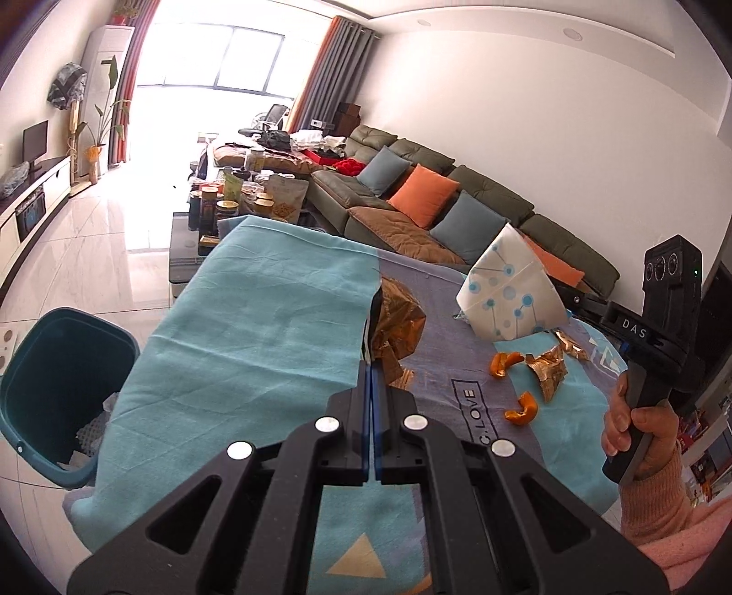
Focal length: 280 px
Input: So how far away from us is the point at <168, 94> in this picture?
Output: 103.4in
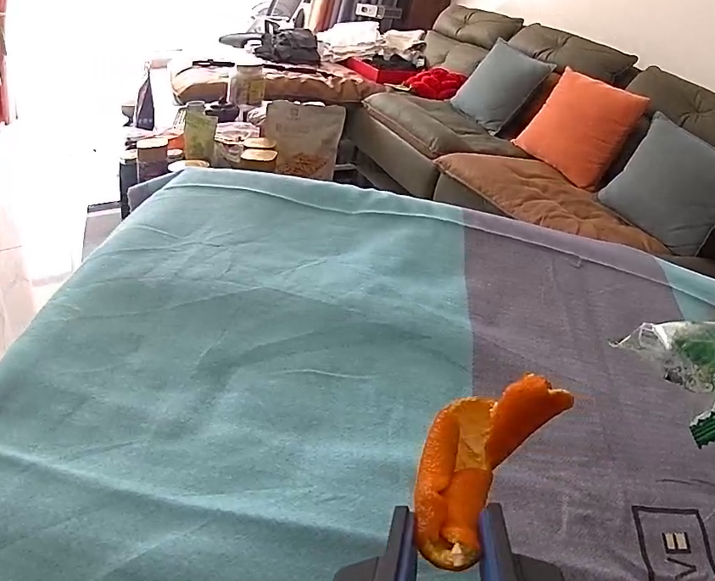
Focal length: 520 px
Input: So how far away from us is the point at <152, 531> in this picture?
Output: 5.6in
